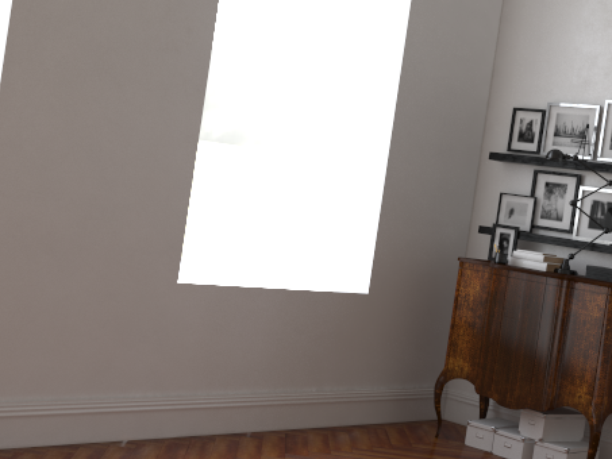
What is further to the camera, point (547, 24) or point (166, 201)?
point (547, 24)

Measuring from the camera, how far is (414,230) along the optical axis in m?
8.19

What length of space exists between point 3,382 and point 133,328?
0.80 meters

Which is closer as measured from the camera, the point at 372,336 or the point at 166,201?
the point at 166,201

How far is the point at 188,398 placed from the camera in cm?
690

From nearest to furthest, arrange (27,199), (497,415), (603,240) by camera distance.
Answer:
(27,199) → (603,240) → (497,415)

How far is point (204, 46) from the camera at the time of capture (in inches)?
263

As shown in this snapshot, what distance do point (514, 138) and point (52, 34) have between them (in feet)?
12.0

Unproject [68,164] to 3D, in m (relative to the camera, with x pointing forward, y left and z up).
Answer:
(6.14, 1.21, 0.33)

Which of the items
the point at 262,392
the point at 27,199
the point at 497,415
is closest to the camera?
the point at 27,199

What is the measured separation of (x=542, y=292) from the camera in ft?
24.2

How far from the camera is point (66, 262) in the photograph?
6214 millimetres

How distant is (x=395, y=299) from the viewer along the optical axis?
814 centimetres

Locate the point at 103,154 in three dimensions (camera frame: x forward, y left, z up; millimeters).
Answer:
(6287, 1054, 392)

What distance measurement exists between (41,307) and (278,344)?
5.73ft

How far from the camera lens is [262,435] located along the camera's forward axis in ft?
23.8

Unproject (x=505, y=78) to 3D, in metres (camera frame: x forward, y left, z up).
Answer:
(8.52, -1.44, 1.08)

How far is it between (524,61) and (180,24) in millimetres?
2924

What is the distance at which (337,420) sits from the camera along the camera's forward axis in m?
7.84

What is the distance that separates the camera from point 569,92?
26.7ft

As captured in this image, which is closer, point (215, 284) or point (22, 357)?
point (22, 357)

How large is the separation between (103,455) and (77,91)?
187cm

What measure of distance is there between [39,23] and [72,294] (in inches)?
55.0
